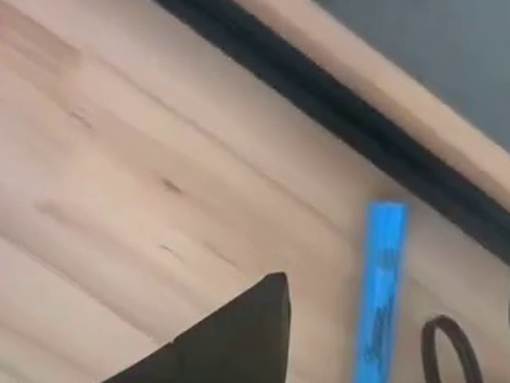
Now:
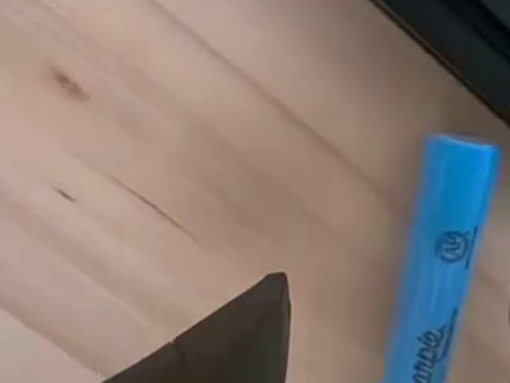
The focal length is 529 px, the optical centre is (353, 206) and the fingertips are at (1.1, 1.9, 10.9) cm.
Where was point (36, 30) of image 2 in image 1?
[155, 159]
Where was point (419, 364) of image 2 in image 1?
[374, 332]
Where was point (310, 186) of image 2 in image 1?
[304, 234]
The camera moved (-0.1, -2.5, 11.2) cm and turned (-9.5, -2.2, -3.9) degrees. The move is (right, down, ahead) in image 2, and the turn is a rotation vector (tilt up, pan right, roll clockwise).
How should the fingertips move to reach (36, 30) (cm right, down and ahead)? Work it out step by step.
Match in image 1: (155, 159)
Lens distortion: small
Without the rotation = (155, 159) rotated by (9.5, 2.2, 3.9) degrees = (179, 57)
Disparity in x = 179 - 36 = 143 px
Pixels from centre = 179 - 353 = -174 px
Depth = (focal length × move right - pixels from centre × move ahead) / disparity = (529 × (-0.1) - (-174) × 11.2) / 143 = (-52.9 - (-1948.8)) / 143 = 1895.9 / 143 = 13.3 cm
Right of the camera ≈ -8.1 cm
Down from the camera ≈ -4.5 cm
Offset = (right, down, depth) - fingertips = (-8.1, -4.5, 13.3) - (1.1, 1.9, 10.9) = (-9.2, -6.4, 2.4) cm
Is that point where the fingertips would close? no
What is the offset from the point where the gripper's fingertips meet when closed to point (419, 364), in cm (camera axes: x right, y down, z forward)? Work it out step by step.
Match in image 1: (374, 332)
Lens distortion: small
Without the rotation = (374, 332) rotated by (9.5, 2.2, 3.9) degrees = (388, 244)
Disparity in y = 244 - 364 = -120 px
Pixels from centre = 244 - 206 = 38 px
Depth = (focal length × move down - pixels from centre × move ahead) / disparity = (529 × (-2.5) - 38 × 11.2) / (-120) = (-1322.5 - 425.6) / (-120) = -1748.1 / (-120) = 14.6 cm
Right of the camera = (x - centre x) × depth / focal length = (419 - 353) × 14.6 / 529 = 1.8 cm
Down from the camera = (y - centre y) × depth / focal length = (364 - 206) × 14.6 / 529 = 4.4 cm
Offset = (right, down, depth) - fingertips = (1.8, 4.4, 14.6) - (1.1, 1.9, 10.9) = (0.7, 2.5, 3.7) cm
Is that point where the fingertips would close? no
